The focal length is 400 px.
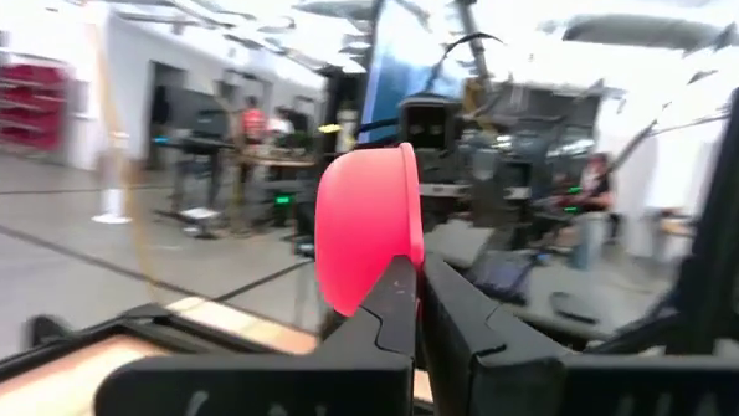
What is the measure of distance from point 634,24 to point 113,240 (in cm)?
517.7

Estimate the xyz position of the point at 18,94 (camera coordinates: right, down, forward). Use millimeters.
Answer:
(-4563, -1466, 5263)

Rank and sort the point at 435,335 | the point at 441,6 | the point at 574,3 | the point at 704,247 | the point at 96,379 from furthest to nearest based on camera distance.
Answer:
the point at 441,6, the point at 574,3, the point at 96,379, the point at 704,247, the point at 435,335

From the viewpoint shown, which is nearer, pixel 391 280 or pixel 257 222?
pixel 391 280

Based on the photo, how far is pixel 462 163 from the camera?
34.1cm

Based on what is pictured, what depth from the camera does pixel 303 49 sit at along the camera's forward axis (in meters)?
5.40

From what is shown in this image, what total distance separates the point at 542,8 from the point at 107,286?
427.6 centimetres

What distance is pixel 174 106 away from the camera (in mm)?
4063

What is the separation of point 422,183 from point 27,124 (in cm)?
684.4

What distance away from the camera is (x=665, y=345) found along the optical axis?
0.39 m

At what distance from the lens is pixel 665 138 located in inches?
186.11

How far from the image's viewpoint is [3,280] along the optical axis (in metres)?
2.50

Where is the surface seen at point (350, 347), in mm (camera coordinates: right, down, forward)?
(-3, 21, 61)

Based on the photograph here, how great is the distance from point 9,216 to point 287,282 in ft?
8.54

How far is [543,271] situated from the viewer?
1.19 meters

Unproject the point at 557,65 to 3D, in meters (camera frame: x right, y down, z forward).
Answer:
(2.107, -1.604, 4.464)

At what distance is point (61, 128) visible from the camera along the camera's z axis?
17.769ft

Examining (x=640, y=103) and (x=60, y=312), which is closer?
(x=60, y=312)

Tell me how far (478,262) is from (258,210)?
419.9cm

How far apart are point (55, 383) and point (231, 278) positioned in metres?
2.81

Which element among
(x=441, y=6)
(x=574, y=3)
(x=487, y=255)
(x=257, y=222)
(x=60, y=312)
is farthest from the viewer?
(x=257, y=222)

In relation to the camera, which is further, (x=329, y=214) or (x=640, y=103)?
(x=640, y=103)

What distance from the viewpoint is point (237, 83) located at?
5.45 metres
